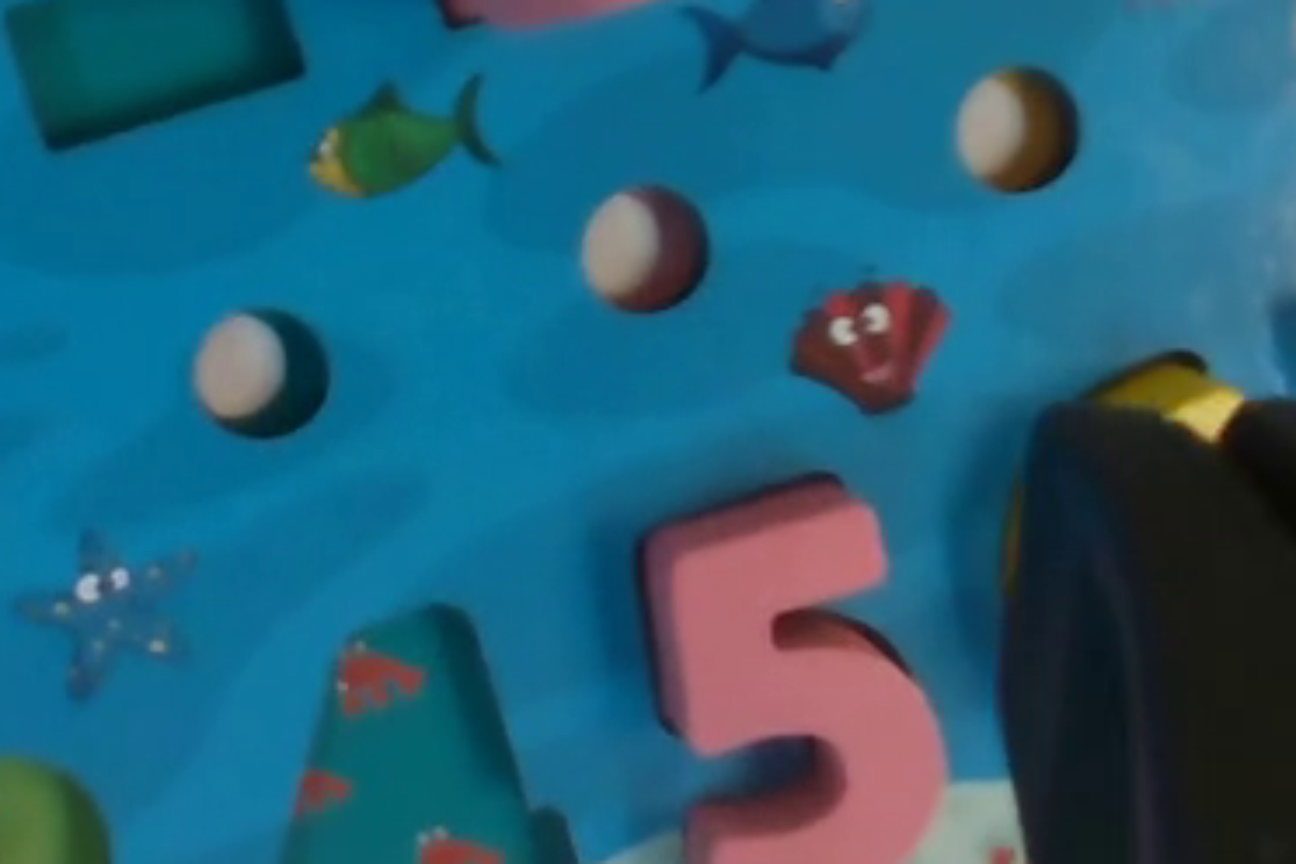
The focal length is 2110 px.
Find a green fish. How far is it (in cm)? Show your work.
Location: (381, 148)
Edge pixels: (314, 157), (476, 116)
Size in pixels = √((476 - 314)² + (157 - 116)²) = 167 px
True size ≈ 1.6 cm
Depth = focal length × true size / size in pixels = 2110 × 1.6 / 167 = 20.2 cm
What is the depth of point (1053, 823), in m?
0.111
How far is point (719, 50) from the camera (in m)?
0.205
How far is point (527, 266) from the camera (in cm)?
20.3
